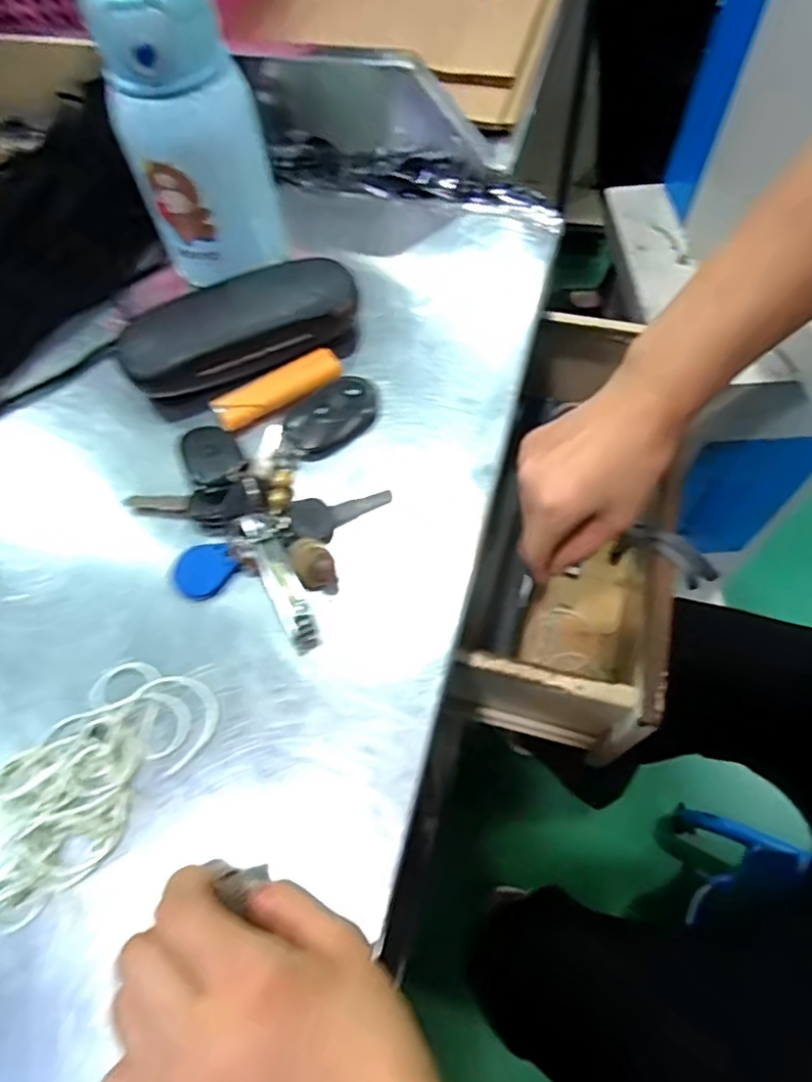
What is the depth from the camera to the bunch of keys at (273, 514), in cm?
34.8
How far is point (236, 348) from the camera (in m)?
0.369
